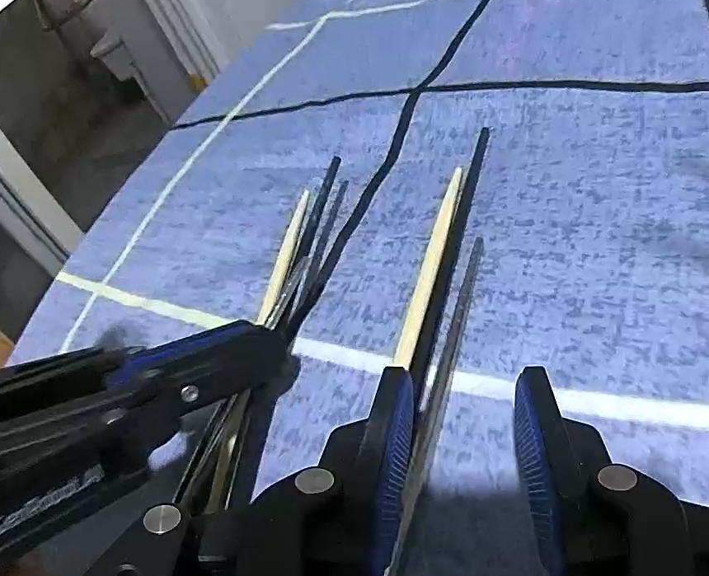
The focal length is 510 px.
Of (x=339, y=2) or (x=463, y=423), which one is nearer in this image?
(x=463, y=423)

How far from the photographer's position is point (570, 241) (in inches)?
6.49

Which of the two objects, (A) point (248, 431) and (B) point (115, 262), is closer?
(A) point (248, 431)

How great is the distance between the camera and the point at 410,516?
134 mm

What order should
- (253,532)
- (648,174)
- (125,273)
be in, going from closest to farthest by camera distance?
(253,532), (648,174), (125,273)

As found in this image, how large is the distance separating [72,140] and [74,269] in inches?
135.45

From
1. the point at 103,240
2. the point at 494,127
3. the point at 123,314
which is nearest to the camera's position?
the point at 494,127

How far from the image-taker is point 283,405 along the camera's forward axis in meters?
0.178

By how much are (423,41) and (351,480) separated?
30.2 cm

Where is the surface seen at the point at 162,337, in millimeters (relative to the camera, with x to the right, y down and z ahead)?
(-93, 24, 232)

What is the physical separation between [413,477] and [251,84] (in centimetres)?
33.9

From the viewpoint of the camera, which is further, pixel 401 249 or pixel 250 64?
pixel 250 64

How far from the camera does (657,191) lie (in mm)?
160

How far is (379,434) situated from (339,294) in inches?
4.21

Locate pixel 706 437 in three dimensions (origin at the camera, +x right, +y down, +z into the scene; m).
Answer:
(0.090, 0.042, 0.106)

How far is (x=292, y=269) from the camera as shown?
220 millimetres

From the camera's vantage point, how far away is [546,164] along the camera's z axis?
193 mm

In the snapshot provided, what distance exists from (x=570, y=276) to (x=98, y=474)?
152 mm

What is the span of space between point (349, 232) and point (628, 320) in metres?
0.122

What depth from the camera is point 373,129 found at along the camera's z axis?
0.261 meters

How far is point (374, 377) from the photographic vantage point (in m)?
0.168

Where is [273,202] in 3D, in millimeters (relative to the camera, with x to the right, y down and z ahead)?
(-43, -43, 258)

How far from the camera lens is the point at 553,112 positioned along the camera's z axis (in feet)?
0.687
